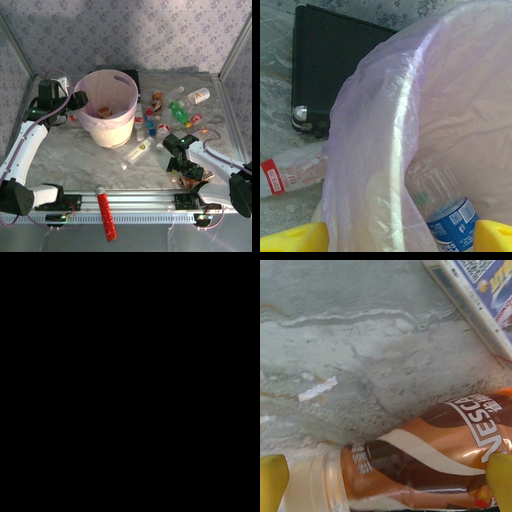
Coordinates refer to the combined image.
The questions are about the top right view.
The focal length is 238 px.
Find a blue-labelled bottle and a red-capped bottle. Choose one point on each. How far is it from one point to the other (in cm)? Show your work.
Blue-labelled bottle: pixel (451, 217), depth ~ 28.1 cm
Red-capped bottle: pixel (266, 181), depth ~ 28.5 cm
Offset in the image plane ~ 22.6 cm
Depth offset = 28.5 - 28.1 = 0.4 cm
Distance = sqrt(offset in the image plane**2 + depth offset**2) = sqrt(22.6**2 + 0.4**2) = 22.6 cm
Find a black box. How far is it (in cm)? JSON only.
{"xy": [333, 66], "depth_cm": 35.3}
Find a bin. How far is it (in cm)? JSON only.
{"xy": [490, 121], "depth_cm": 25.3}
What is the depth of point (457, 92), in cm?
22.0
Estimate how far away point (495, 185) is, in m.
0.289
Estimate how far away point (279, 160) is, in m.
0.299
